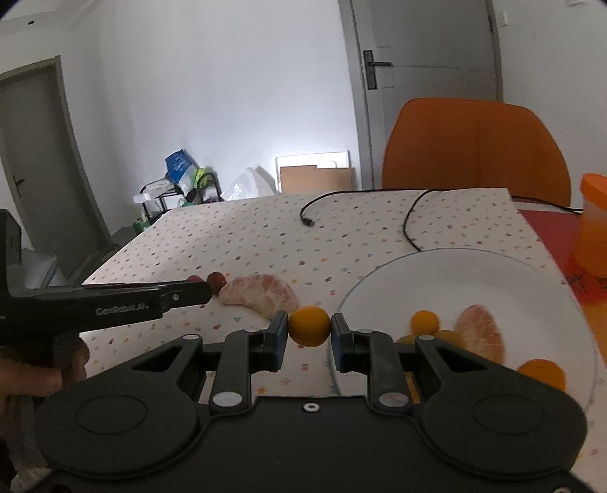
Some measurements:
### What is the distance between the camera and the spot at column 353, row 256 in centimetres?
About 33.0 cm

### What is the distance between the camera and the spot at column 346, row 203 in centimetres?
About 45.7 cm

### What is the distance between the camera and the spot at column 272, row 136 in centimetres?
About 166.2 cm

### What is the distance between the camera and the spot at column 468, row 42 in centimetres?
About 105.4 cm

